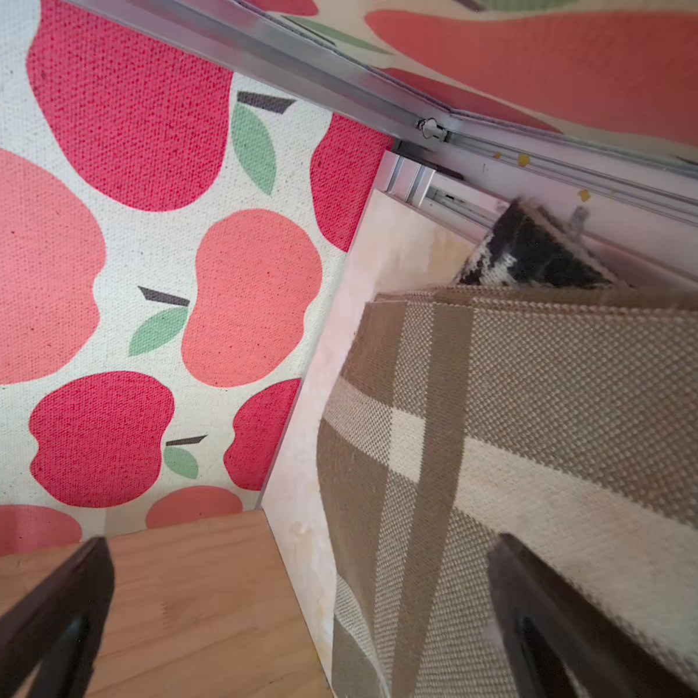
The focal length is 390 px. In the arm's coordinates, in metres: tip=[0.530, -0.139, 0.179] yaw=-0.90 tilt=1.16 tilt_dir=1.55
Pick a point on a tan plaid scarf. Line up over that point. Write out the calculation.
Tan plaid scarf: pixel (601, 423)
Where the gripper would land: (535, 512)
Offset right in the picture ≈ 0.023 m
Offset up in the picture ≈ 0.031 m
Picture right, in the arm's axes = (cos(yaw), sin(yaw)) = (cos(-0.90), sin(-0.90)) = (0.622, -0.783)
Picture up, in the arm's axes = (-sin(yaw), cos(yaw)) = (0.783, 0.622)
Move = offset right × picture right + offset up × picture up = 0.023 × (0.622, -0.783) + 0.031 × (0.783, 0.622) = (0.039, 0.001) m
Target = tip + move = (0.530, -0.139) + (0.039, 0.001) = (0.569, -0.138) m
Distance to move = √(0.039² + 0.001²) = 0.039 m
Already lined up (within 0.02 m)? 0.039 ≥ 0.02, so no
